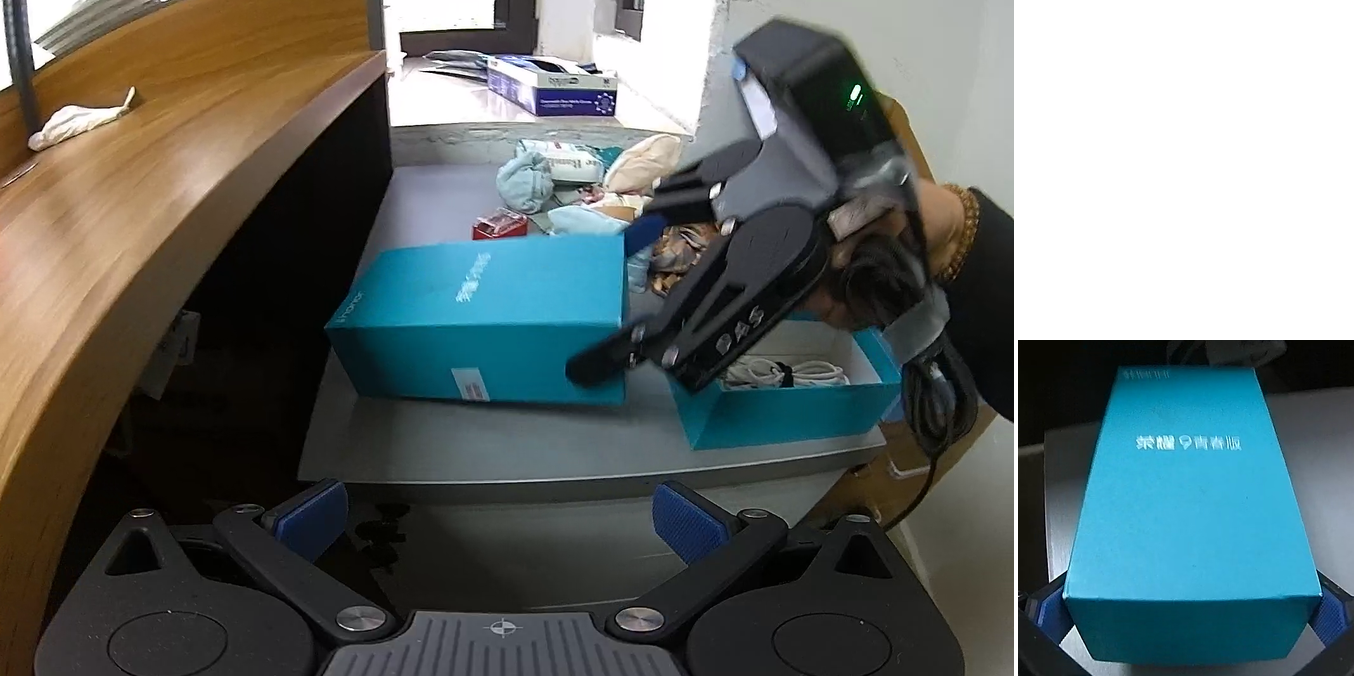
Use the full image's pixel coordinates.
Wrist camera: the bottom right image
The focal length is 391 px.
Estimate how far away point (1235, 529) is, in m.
0.125
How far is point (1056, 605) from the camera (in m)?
0.104
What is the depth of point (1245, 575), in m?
0.112
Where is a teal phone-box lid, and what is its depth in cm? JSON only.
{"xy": [1194, 508], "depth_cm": 13.1}
